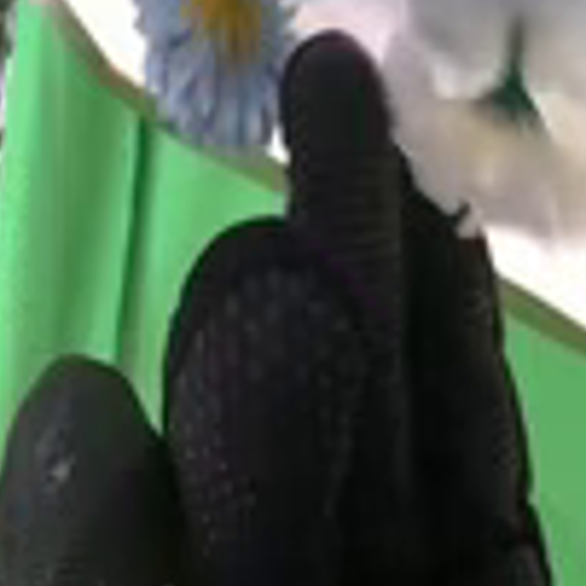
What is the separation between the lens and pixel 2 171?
126.3 cm

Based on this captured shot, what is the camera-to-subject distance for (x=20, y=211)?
4.121 feet

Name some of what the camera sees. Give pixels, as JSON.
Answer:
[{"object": "blue flower", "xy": [217, 20]}]

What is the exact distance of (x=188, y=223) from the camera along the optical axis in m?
1.254

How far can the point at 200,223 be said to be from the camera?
125.3 cm

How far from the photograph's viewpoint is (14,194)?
4.134 ft

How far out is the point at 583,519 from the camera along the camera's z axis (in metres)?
1.088
